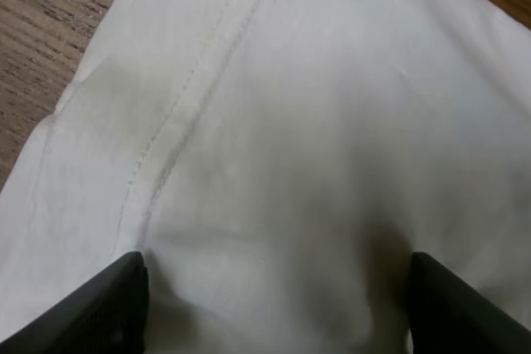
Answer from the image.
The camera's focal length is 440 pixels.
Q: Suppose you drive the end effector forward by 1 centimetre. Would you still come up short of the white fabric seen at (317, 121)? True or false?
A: true
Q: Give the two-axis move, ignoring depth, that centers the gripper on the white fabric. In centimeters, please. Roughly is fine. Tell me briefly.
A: About 1 centimetre to the right and 3 centimetres up.
